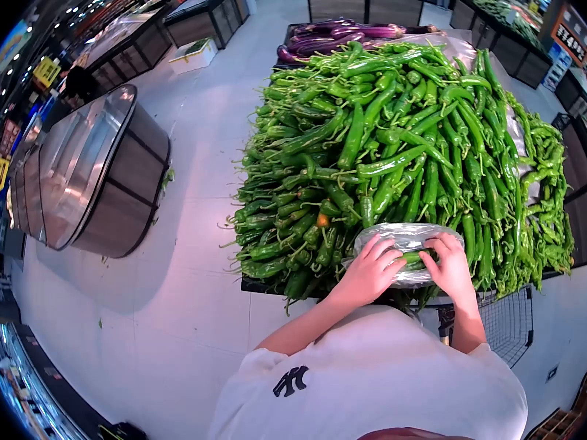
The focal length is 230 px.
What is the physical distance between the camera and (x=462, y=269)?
32.5 centimetres

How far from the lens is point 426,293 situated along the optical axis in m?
0.49

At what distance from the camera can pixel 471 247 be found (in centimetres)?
45.0

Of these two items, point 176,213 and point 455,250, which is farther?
point 176,213

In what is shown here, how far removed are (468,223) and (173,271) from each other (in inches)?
73.49

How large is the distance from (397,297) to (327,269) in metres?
0.20

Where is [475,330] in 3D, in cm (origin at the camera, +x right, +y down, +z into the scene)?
(36.4, 22.4, 30.1)

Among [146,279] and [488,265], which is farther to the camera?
[146,279]

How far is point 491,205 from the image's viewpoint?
0.41 m

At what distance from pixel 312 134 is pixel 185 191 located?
1747mm

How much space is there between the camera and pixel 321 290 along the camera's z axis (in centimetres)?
58.3

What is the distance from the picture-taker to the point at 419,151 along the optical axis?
0.42 meters

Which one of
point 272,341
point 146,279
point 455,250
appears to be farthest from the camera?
point 146,279

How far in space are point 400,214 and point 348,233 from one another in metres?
0.14

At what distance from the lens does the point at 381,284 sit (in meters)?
0.37

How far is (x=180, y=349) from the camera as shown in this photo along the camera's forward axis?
1452 millimetres

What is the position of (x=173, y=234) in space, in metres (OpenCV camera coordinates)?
(-1.011, 0.126, 1.709)

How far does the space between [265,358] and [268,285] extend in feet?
0.92

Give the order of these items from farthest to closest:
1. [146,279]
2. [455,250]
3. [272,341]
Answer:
[146,279]
[272,341]
[455,250]

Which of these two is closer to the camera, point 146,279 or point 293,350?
point 293,350

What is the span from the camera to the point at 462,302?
0.32 m

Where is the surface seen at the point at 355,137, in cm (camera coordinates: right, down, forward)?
(14.0, -18.9, 47.8)

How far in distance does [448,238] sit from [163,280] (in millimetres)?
1889
